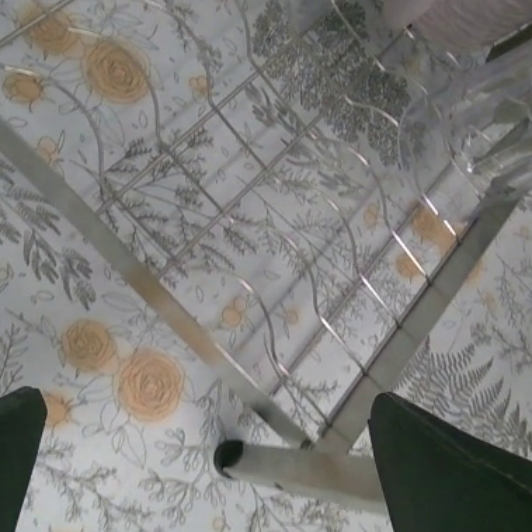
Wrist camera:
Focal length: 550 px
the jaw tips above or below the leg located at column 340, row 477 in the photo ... above
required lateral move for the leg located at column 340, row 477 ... right
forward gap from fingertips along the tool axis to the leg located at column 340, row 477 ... 1.4 centimetres
